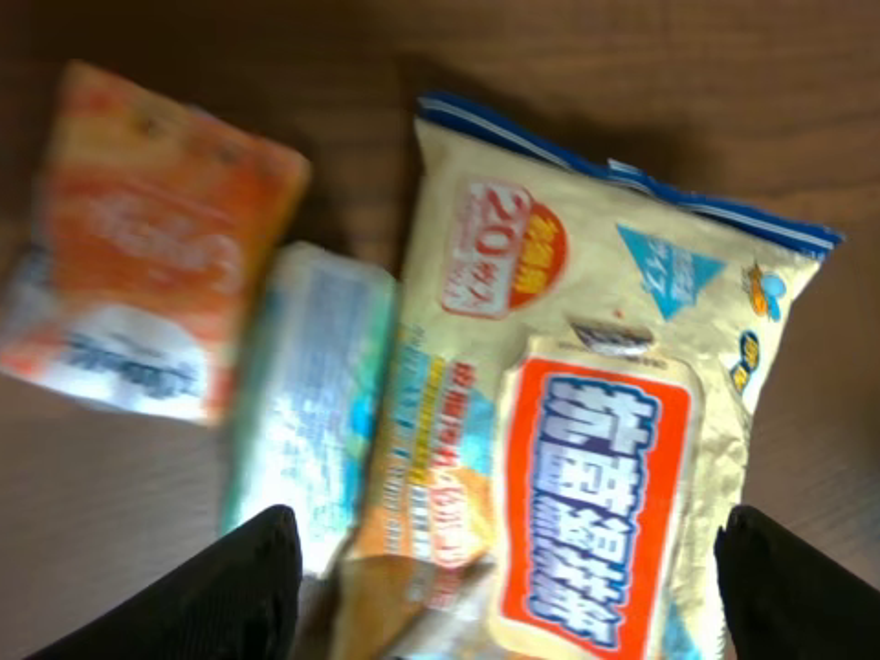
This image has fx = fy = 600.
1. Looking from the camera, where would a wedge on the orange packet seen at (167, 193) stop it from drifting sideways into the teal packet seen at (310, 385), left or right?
right
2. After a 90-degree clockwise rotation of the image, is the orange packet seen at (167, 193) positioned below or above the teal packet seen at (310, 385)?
above
